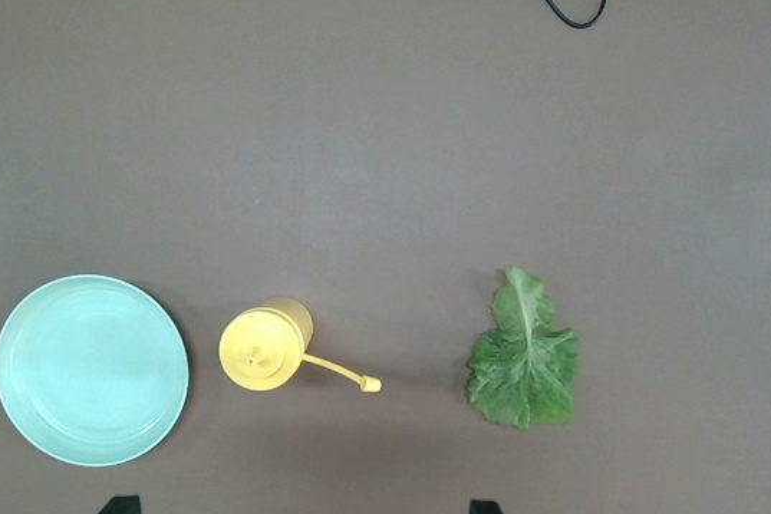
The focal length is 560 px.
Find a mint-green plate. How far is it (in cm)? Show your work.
Position in the image: (91, 359)
Endpoints: (9, 315), (173, 425)
Apparent span = √((173 − 9)² + (425 − 315)²) = 197 px
True span ≈ 19.9 cm
Depth = focal length × true span / apparent span = 560 × 19.9 / 197 = 56.6 cm
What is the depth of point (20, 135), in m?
0.57
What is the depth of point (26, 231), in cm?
57.8
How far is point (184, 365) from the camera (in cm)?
56.8
